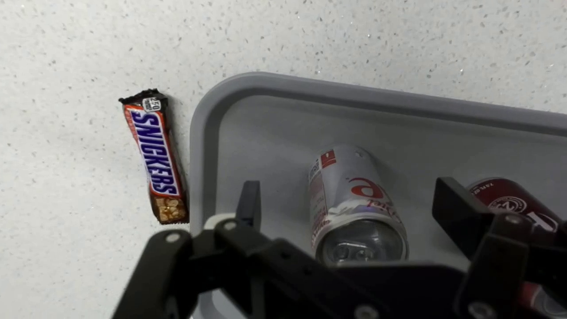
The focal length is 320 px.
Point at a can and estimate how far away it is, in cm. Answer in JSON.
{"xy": [357, 226], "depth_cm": 17.9}
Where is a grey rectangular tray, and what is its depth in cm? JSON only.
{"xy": [270, 116], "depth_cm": 26.5}
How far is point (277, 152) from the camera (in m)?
0.28
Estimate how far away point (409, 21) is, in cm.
23.2
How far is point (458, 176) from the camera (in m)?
0.28
